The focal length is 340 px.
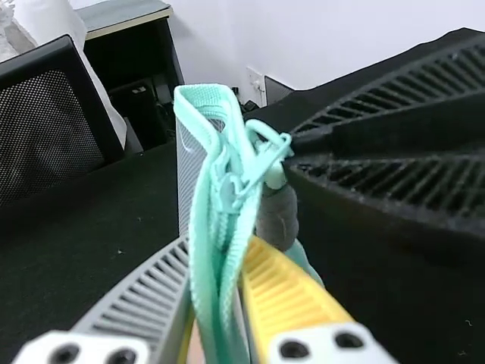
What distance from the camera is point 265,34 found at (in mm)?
1398

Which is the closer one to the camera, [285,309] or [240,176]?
[285,309]

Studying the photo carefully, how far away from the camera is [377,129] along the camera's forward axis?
10.5cm

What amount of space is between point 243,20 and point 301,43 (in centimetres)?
41.4

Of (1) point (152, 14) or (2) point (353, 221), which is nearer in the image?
(2) point (353, 221)

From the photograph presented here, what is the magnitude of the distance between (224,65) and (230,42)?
0.120m

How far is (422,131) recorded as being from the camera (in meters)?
0.099

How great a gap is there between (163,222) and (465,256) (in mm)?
346

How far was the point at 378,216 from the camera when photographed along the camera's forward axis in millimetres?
86

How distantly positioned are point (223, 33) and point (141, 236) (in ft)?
5.111

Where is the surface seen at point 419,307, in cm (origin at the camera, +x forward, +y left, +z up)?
(27.5, -14.7, -10.2)

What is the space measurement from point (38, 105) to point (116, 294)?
0.562 metres

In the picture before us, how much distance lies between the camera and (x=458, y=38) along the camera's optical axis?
0.637m

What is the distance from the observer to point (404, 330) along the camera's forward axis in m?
0.263

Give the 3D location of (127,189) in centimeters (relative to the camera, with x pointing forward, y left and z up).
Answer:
(44.8, 13.9, -1.5)

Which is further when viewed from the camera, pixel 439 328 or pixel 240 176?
pixel 439 328

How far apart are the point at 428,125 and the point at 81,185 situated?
1.500ft

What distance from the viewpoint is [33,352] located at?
0.070 m

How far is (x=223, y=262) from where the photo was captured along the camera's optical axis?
104mm

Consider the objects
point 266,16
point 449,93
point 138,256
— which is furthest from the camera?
point 266,16

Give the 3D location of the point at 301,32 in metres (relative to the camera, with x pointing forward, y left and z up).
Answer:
(1.179, -0.227, 0.496)

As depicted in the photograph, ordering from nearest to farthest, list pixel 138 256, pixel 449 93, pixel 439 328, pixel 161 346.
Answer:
pixel 161 346 < pixel 449 93 < pixel 439 328 < pixel 138 256

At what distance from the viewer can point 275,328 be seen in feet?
0.266
